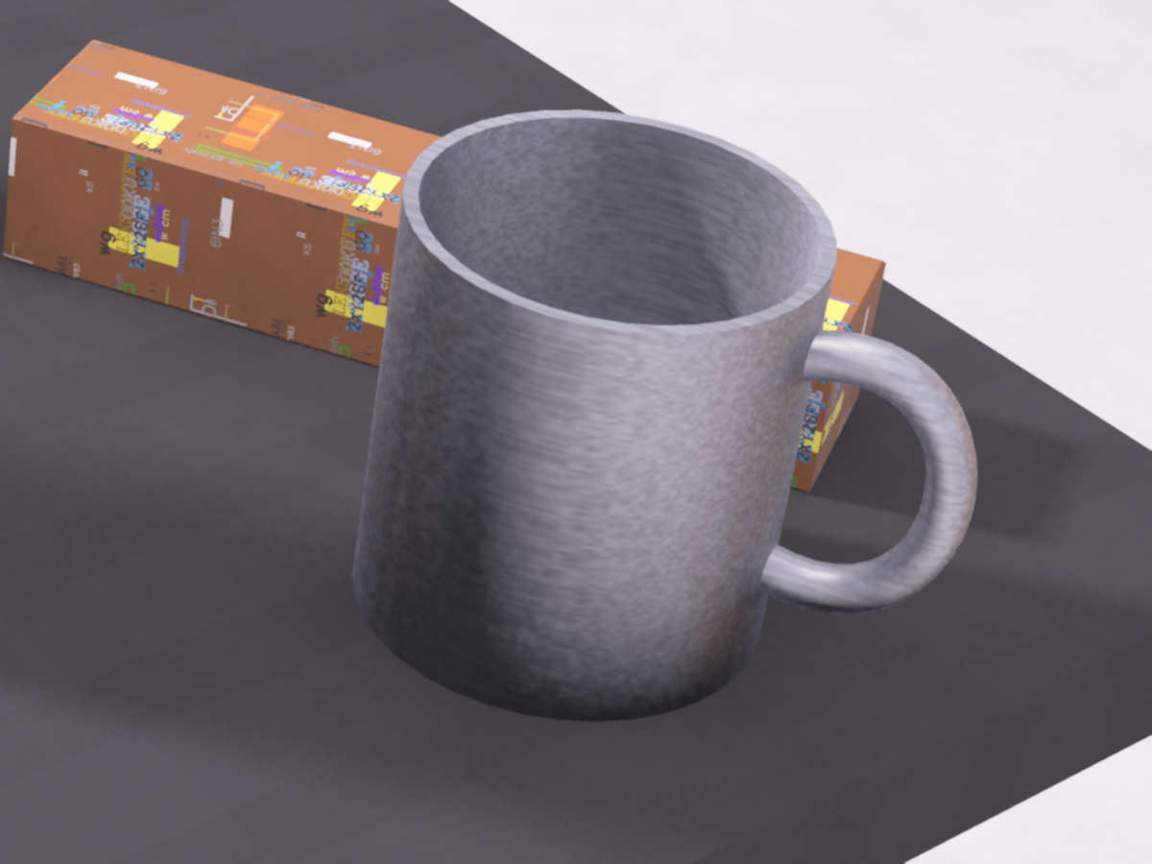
The depth of the point at column 1127, row 380 is 2.638 m.
The mug at column 610, row 444 is at a depth of 0.702 m.
The camera is separated from the point at column 800, row 660 by 0.765 m.
The z-distance from the camera to the point at column 1072, row 64 is 3.044 m.
The estimated distance from the point at column 180, row 336 to the mug at column 610, row 444 is 0.165 m.
The point at column 705, row 788 lies at roughly 0.725 m from the camera.
